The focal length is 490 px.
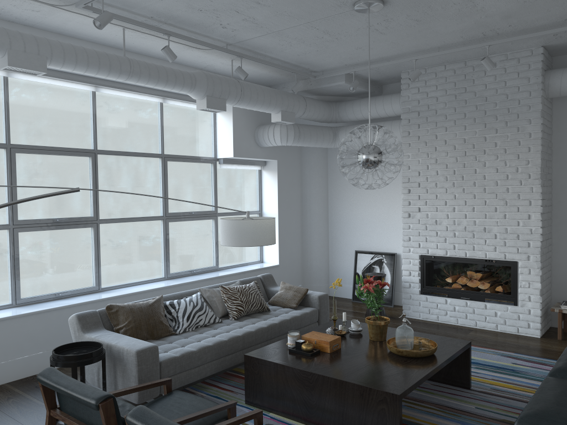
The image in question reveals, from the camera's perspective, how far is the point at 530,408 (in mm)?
2687

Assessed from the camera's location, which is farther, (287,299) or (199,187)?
(199,187)

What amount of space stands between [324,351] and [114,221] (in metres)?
3.01

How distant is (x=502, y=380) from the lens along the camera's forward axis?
4.24m

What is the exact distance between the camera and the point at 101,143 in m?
21.9

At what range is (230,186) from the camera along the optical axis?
27.6 m

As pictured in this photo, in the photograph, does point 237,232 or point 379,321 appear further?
point 379,321

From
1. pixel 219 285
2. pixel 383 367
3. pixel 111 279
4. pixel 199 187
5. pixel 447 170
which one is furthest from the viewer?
pixel 199 187

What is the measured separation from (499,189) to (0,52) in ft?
16.8

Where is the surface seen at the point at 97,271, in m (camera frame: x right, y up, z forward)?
(-2.05, -0.65, 5.43)

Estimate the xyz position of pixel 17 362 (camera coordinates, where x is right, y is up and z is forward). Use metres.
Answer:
(-2.41, -1.36, 4.45)

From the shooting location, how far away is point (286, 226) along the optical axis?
7.54 metres

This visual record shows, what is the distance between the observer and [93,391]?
242 centimetres

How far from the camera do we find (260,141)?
6.91 metres

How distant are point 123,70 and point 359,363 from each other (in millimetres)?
3271

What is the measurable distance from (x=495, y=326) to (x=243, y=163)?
392 cm

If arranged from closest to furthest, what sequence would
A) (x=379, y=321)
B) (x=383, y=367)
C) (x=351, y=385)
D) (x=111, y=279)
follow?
1. (x=351, y=385)
2. (x=383, y=367)
3. (x=379, y=321)
4. (x=111, y=279)

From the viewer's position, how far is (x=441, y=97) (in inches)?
238

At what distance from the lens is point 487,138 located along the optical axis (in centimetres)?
575

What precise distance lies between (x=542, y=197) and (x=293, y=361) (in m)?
3.52

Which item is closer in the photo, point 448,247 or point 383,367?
point 383,367

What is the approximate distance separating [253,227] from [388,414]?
155cm

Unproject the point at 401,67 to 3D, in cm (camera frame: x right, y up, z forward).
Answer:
(149, 183, 621)
